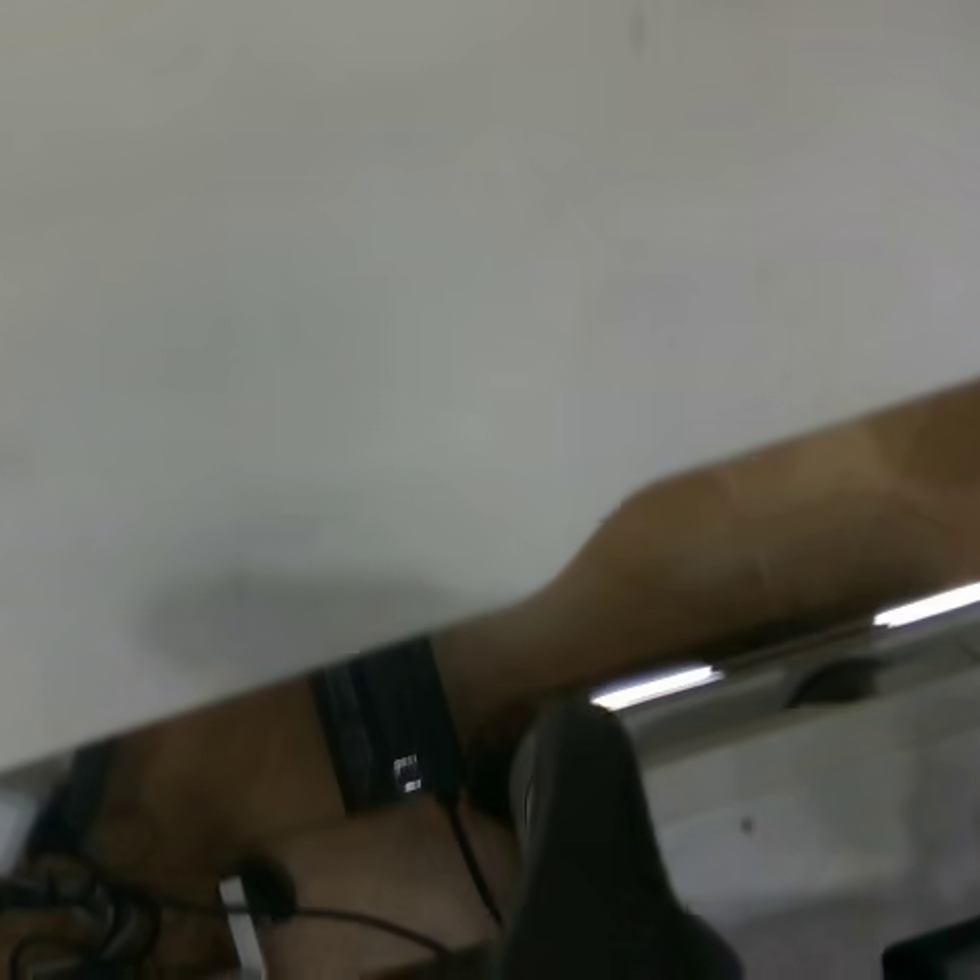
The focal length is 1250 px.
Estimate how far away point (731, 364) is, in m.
0.427
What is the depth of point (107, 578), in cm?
41.9
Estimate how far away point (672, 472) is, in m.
0.426
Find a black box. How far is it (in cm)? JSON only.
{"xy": [390, 725], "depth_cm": 128.5}
